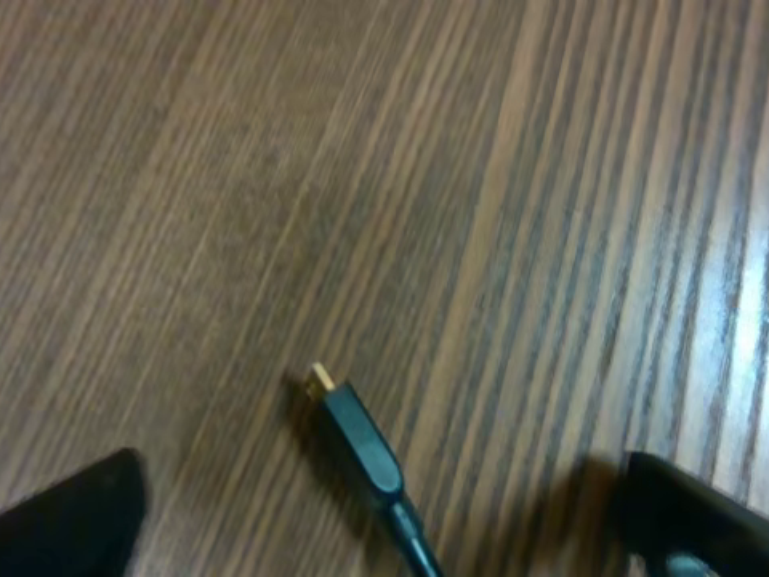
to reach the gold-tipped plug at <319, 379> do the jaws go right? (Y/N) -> N
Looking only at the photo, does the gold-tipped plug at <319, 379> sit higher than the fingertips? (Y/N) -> Y
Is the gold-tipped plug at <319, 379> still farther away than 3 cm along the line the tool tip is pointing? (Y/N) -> N
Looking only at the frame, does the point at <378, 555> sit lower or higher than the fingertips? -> lower
